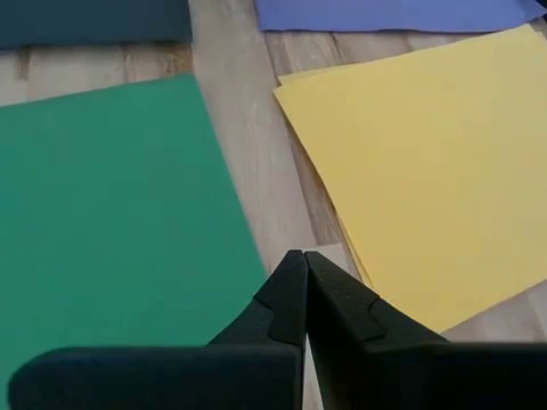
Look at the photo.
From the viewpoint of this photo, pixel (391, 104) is 33.9 cm away.
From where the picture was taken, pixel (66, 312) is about 22.9 cm away.
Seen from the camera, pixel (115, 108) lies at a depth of 29.8 cm.
